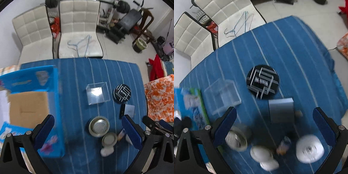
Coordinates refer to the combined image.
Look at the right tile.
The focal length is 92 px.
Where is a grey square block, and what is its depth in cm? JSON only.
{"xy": [281, 112], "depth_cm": 18.0}
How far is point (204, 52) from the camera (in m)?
0.66
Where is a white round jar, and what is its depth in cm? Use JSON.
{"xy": [309, 148], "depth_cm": 15.5}
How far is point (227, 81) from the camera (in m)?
0.24
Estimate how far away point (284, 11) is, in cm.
99.9
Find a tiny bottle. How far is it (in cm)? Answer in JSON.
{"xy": [284, 144], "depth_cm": 18.9}
